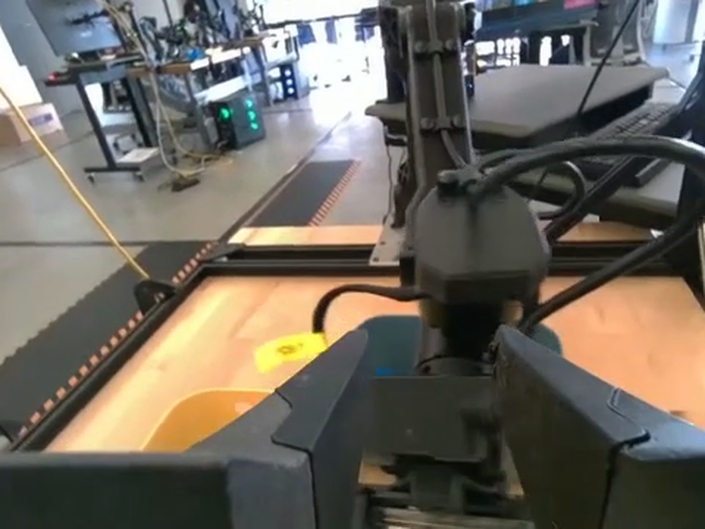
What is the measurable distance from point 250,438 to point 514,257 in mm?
166

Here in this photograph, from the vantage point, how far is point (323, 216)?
10.369 ft

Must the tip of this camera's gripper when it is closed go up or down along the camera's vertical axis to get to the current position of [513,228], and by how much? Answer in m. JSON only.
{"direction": "up", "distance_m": 0.036}

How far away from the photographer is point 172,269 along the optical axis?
2.81 meters

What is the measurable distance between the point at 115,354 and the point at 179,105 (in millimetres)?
4611

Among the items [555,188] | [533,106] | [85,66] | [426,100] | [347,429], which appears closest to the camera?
[347,429]

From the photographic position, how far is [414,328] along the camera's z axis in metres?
0.50

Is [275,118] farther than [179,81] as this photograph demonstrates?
Yes

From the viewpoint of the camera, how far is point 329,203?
3.34 meters

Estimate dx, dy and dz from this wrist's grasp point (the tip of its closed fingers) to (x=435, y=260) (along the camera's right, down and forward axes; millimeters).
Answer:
(18, -22, 102)

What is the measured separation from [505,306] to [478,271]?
28 millimetres

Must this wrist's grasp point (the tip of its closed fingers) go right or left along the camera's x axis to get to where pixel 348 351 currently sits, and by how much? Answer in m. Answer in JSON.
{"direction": "left", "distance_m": 0.020}

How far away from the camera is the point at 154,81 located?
14.570 feet

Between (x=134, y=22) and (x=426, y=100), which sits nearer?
(x=426, y=100)

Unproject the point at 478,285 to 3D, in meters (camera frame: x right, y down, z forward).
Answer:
(0.055, 0.009, 0.205)

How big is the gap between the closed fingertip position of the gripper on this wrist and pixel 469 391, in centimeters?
9.7

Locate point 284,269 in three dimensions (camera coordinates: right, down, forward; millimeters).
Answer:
(-108, 8, 779)

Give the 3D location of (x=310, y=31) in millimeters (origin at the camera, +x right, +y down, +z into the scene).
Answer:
(-469, -2665, 5501)

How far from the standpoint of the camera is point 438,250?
211 mm

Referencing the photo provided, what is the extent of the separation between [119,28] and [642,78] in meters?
4.34

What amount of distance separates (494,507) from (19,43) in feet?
21.12

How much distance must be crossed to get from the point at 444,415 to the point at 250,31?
5.76 meters

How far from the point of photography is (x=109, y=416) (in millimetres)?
557

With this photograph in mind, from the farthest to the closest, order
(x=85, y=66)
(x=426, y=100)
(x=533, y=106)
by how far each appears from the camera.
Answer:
(x=85, y=66) → (x=533, y=106) → (x=426, y=100)

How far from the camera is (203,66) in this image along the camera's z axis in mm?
4722

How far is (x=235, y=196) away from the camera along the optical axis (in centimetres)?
371.9

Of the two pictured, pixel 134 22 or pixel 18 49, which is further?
pixel 18 49
